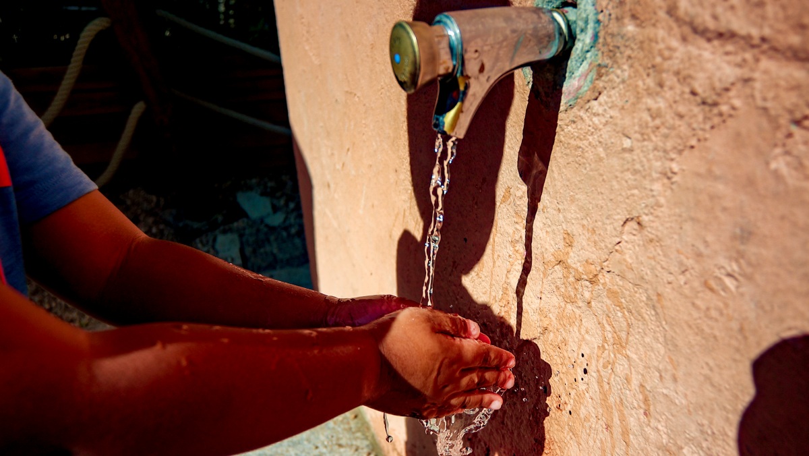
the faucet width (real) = 5 centimeters
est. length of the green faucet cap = 4 centimeters
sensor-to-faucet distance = 35 centimeters
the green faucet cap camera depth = 34 centimeters
